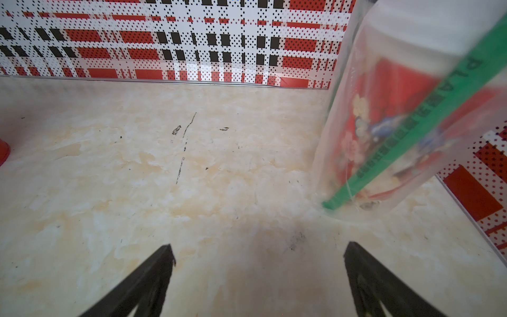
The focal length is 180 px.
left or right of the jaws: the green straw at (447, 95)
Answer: Right
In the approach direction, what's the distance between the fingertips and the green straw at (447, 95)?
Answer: 22 mm
